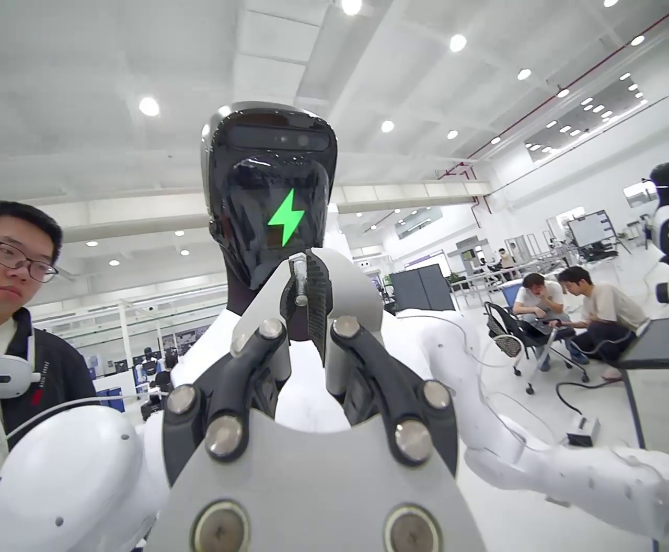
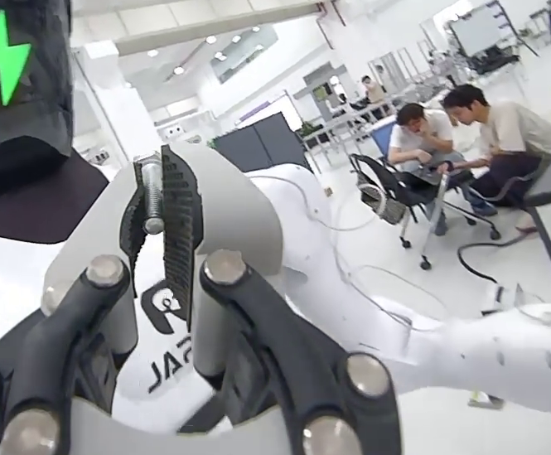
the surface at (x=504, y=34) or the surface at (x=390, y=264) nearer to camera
surface at (x=390, y=264)
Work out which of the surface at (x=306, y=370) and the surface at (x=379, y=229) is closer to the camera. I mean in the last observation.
surface at (x=306, y=370)
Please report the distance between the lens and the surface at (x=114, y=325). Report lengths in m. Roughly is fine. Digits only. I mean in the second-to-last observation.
5.6
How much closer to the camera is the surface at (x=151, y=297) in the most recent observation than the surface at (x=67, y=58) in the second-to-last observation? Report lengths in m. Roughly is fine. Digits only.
2.3
